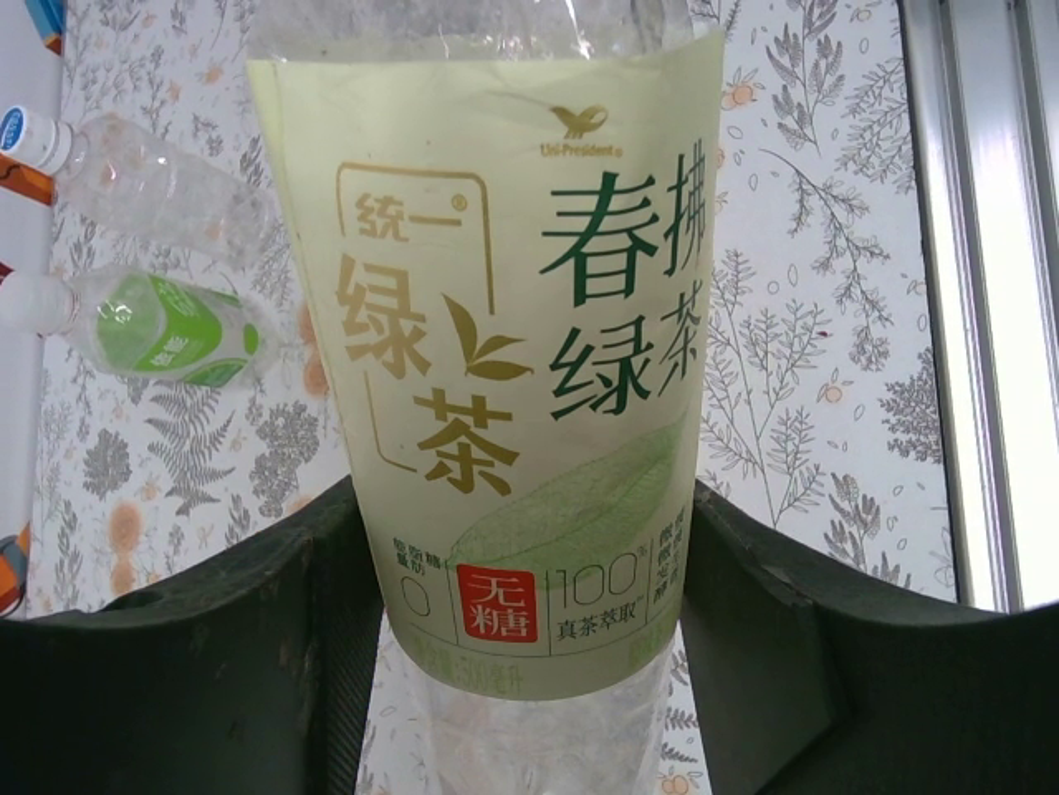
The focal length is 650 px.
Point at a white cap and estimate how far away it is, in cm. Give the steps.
Location: (38, 305)
Edge pixels: (32, 331), (41, 276)
Apparent size = √((41 − 32)² + (331 − 276)²) = 56 px
Actual size ≈ 3.1 cm
Distance from the camera = focal length × actual size ÷ apparent size = 650 × 3.1 ÷ 56 = 36.0 cm
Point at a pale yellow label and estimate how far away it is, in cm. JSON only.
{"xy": [502, 222], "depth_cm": 6.7}
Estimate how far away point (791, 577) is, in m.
0.09
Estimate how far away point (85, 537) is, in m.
0.55
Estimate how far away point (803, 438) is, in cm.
32.3
